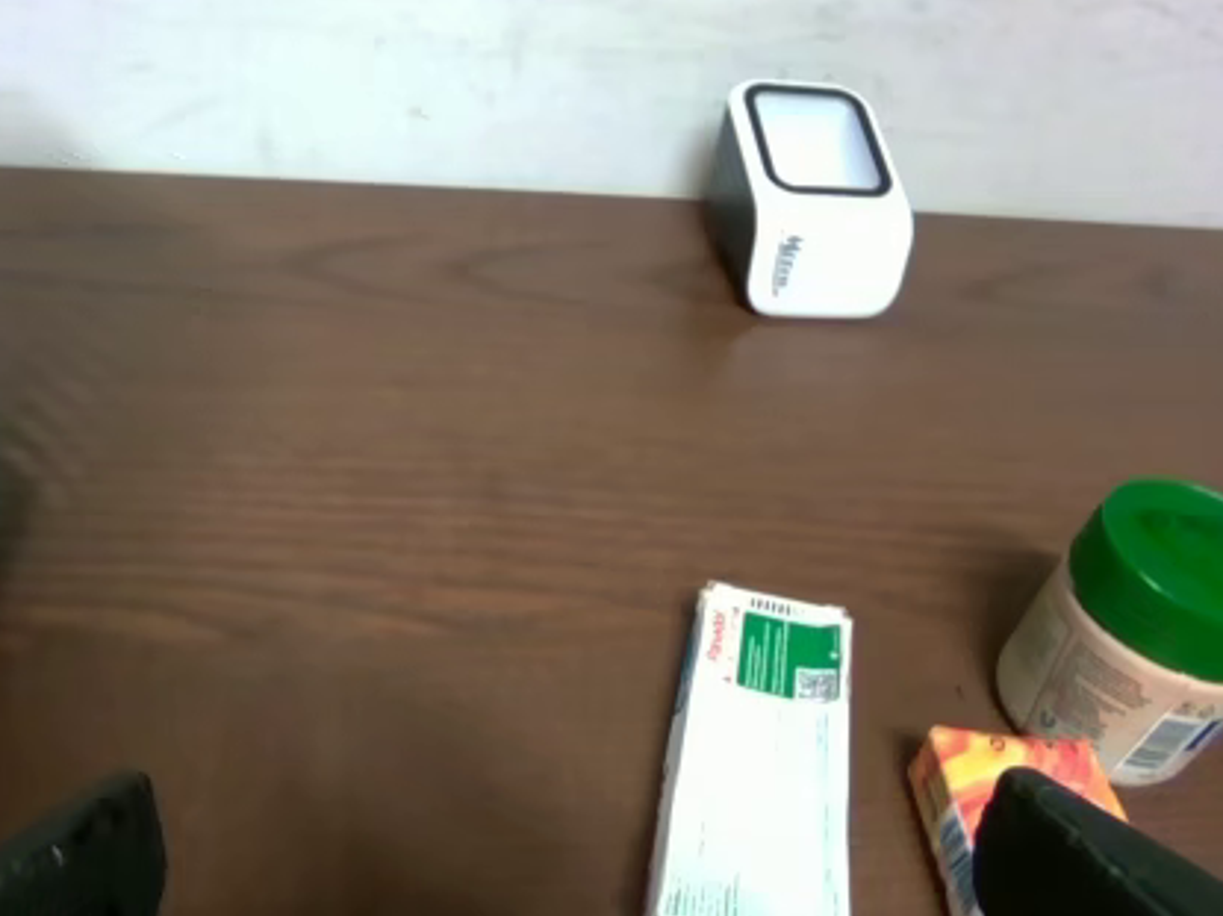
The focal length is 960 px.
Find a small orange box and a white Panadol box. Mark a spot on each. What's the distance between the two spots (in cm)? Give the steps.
Small orange box: at (965, 758), depth ≈ 28.7 cm
White Panadol box: at (750, 888), depth ≈ 25.5 cm
Gap in the image plane ≈ 7.5 cm
Depth gap = 28.7 - 25.5 = 3.2 cm
Total distance = √(gap in the image plane² + depth gap²) = √(7.5² + 3.2²) = 8.2 cm
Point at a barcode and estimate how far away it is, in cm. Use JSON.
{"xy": [1162, 746], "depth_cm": 29.6}
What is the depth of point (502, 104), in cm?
57.5
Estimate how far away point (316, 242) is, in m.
0.53
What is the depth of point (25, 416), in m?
0.40
